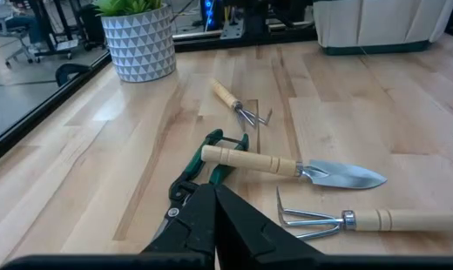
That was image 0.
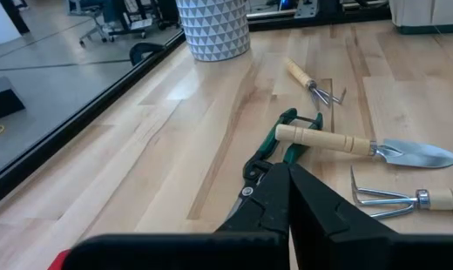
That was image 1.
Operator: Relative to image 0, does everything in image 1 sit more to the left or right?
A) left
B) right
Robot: B)
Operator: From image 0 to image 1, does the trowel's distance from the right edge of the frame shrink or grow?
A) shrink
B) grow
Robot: A)
